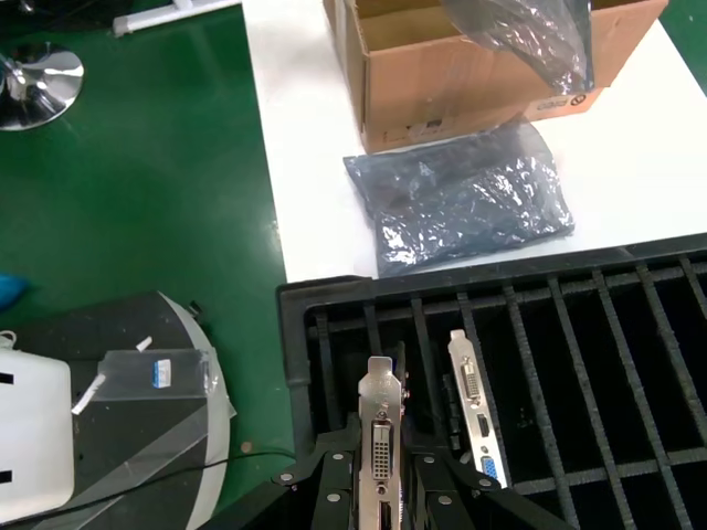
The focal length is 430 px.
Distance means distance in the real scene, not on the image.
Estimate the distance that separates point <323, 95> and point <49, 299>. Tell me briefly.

roughly 107.9 cm

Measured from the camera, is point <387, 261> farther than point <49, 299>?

No.

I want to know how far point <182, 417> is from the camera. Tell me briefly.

Close to 86.4 cm.

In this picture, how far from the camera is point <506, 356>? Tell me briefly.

About 37.8 cm.

